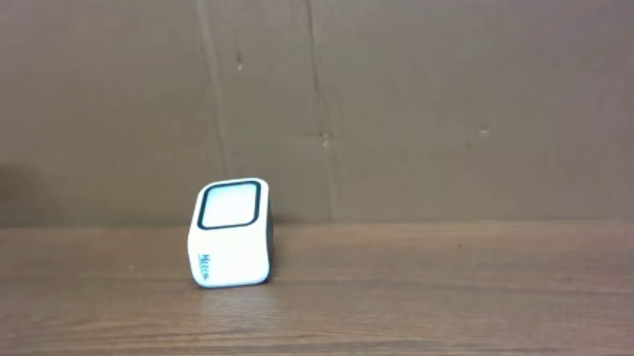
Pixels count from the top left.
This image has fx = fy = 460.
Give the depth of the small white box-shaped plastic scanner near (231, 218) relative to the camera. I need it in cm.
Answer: It's roughly 52.9 cm from the lens.
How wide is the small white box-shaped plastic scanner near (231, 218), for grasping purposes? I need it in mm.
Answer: 92 mm wide.
